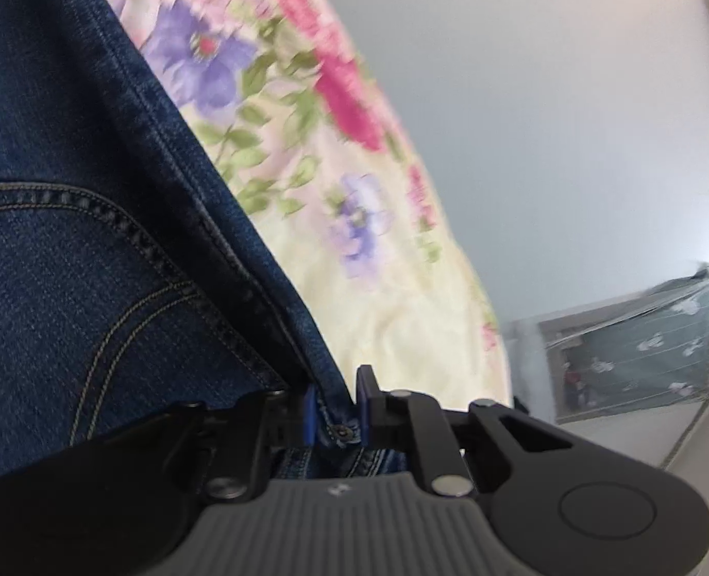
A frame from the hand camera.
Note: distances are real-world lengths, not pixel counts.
A straight line from the spot at pixel column 477, row 78 to the spot at pixel column 420, row 1 would be 0.40 m long.
The camera depth at the spot at pixel column 477, row 78 is 1.31 m.
The camera sees the spot at pixel column 390, row 402 at a depth of 0.10 m.
Between the spot at pixel column 248, row 23 and the spot at pixel column 431, row 87, the lens is nearest to the spot at pixel column 248, row 23.
The spot at pixel column 264, row 96 sits 0.28 m from the camera.
The camera is separated from the spot at pixel column 255, row 18 by 0.29 m.
